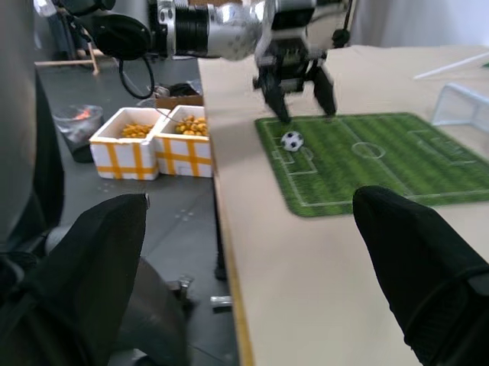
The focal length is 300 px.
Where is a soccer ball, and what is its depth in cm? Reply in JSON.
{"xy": [293, 140], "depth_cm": 32.3}
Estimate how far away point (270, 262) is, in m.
0.207
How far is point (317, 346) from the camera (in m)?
0.159
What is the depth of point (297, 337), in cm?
16.4
